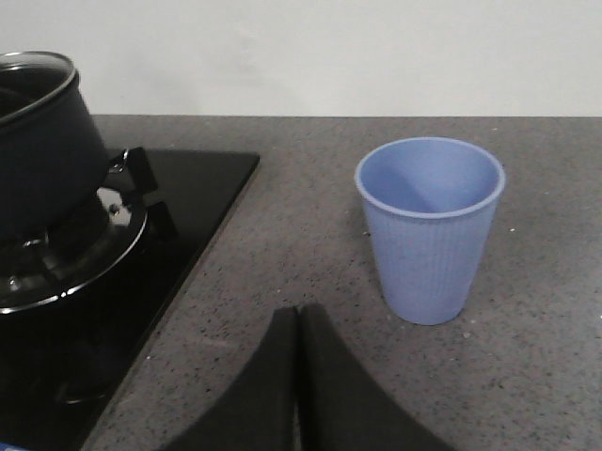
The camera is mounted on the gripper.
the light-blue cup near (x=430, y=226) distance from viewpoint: 0.242 meters
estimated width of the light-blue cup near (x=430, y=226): 0.076 meters
